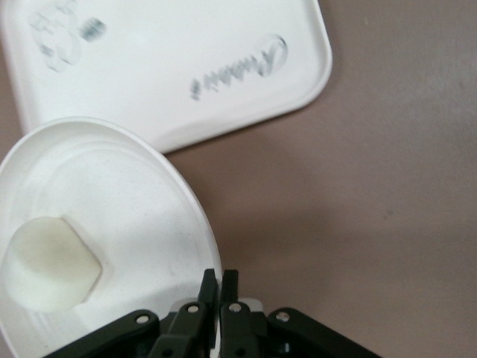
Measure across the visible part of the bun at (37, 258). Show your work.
Real span ≈ 6.7 cm
Edge pixels: (15, 231), (76, 305)
Span in pixels = sqrt((76 - 15)^2 + (305 - 231)^2) = 96 px
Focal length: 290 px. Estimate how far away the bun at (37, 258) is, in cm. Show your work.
Distance from the camera = focal length * real span / span in pixels = 290 * 6.7 / 96 = 20.2 cm
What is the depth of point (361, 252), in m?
0.211
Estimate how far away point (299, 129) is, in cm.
22.1
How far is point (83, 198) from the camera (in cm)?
20.5
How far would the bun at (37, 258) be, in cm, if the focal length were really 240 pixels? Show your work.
Distance from the camera = focal length * real span / span in pixels = 240 * 6.7 / 96 = 16.8 cm
